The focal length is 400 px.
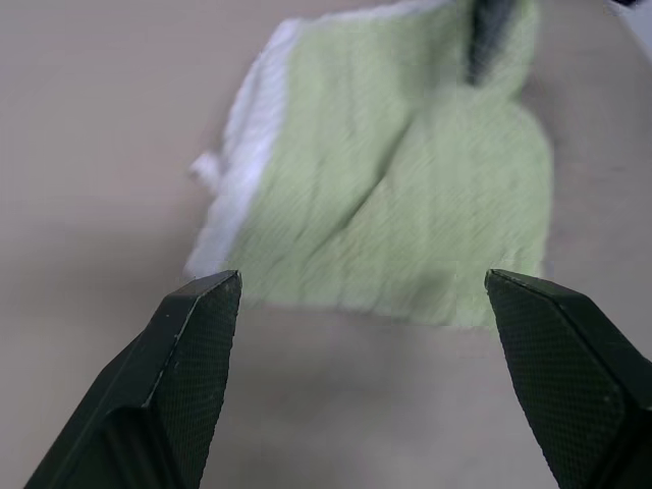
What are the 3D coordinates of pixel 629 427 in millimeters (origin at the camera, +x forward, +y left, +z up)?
(57, -44, -26)

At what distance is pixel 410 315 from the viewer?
0.471 ft

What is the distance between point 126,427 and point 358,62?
20.2 cm

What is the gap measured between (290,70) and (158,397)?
0.18 m

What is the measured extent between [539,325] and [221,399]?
6.6 cm

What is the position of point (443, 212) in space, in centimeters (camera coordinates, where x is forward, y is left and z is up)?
(16.3, -4.8, 1.4)

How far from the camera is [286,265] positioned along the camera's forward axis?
0.15m

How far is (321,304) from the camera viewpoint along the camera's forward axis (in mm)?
144

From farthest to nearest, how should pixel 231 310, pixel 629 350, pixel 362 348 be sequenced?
pixel 362 348 > pixel 231 310 > pixel 629 350

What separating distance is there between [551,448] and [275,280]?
9.7cm

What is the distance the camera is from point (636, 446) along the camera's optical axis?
0.06 m

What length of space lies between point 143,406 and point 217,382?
0.091ft

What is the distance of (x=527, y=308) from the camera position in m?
0.08

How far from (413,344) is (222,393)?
7.4 centimetres

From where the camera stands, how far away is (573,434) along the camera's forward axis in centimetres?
6.8

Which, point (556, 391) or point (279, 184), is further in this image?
point (279, 184)

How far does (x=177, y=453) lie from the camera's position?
6.3 centimetres

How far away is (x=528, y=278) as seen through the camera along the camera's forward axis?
92 millimetres

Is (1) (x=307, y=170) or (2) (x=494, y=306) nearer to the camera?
(2) (x=494, y=306)

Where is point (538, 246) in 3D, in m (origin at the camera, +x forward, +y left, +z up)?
(0.164, -0.087, 0.000)

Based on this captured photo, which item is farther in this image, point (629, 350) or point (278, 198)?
point (278, 198)

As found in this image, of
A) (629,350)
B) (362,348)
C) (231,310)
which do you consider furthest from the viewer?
(362,348)

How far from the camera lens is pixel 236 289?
101 millimetres
